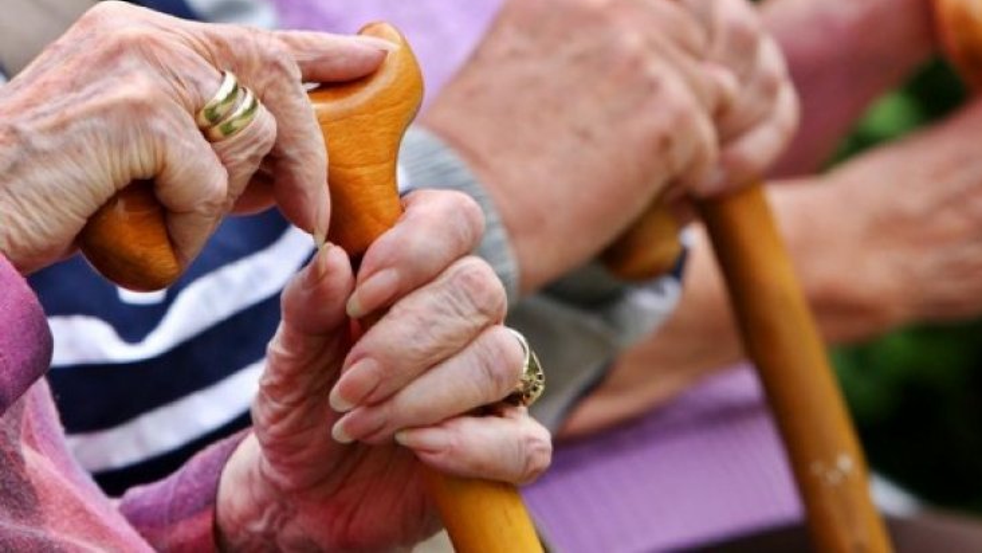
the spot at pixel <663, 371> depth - 136 cm
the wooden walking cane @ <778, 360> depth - 116 cm
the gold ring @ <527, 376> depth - 89 cm
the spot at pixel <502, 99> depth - 113 cm
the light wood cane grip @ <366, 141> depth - 87 cm
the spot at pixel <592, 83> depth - 114 cm
